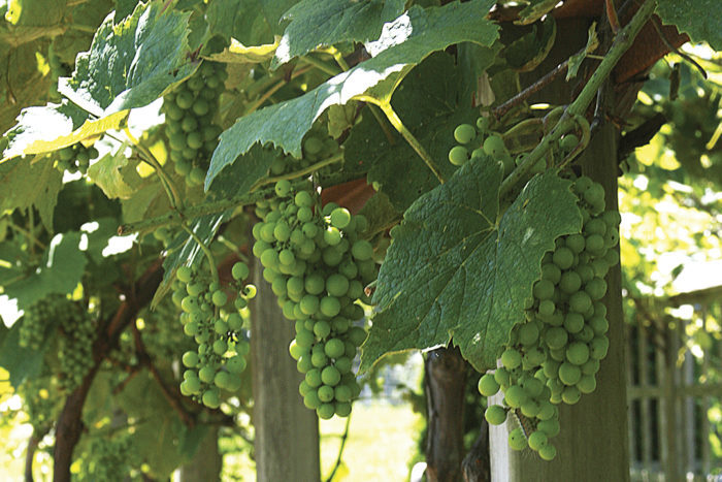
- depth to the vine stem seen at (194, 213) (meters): 0.924
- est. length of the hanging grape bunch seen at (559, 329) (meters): 0.170
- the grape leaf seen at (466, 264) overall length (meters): 0.170
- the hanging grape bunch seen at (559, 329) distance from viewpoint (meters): 0.736
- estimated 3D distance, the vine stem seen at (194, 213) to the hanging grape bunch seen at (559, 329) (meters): 0.323
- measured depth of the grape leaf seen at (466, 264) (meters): 0.749
